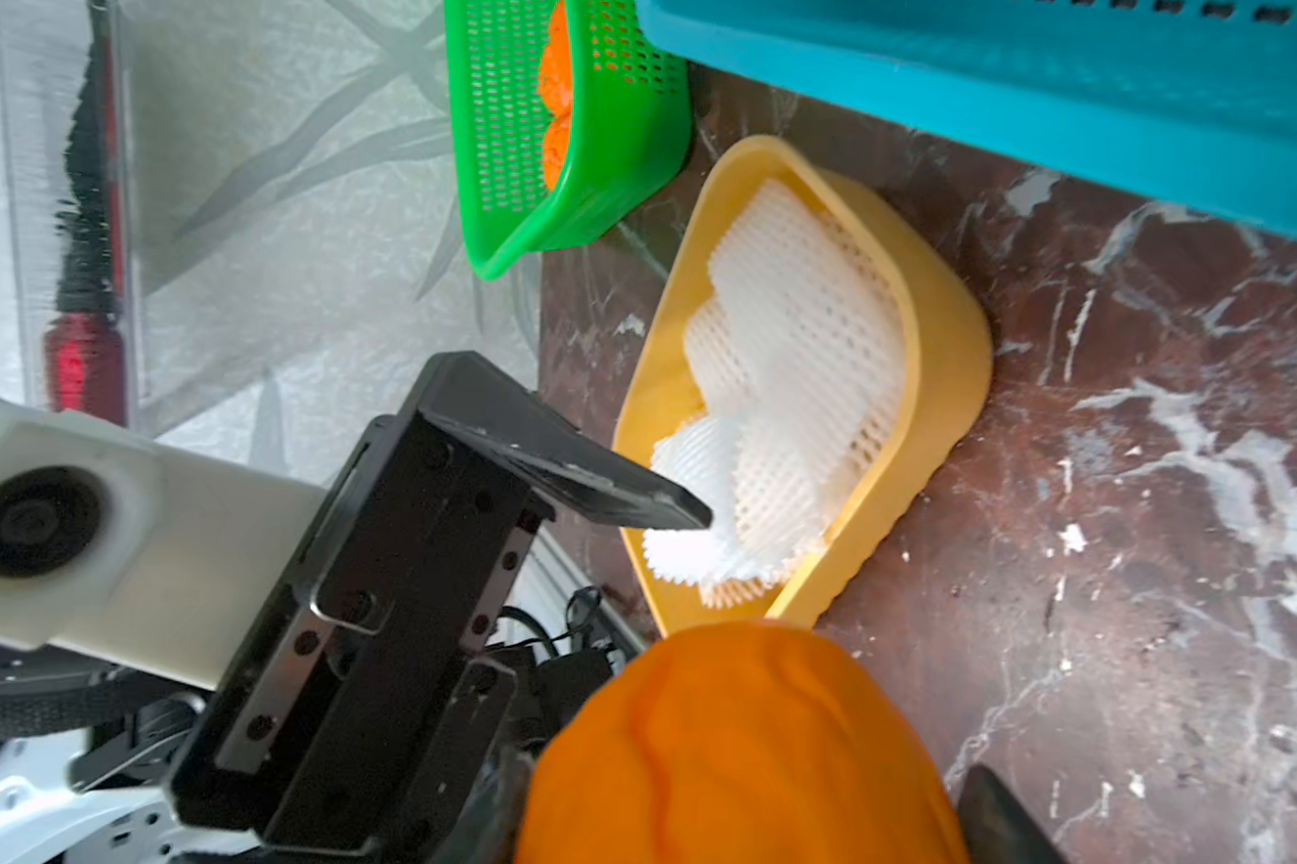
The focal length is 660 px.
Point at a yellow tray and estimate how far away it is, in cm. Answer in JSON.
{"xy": [942, 322], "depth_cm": 23.4}
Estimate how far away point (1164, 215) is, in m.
0.219
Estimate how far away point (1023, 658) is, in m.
0.267
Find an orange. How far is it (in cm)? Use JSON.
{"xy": [740, 846], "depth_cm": 6.7}
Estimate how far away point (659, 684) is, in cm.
8.2
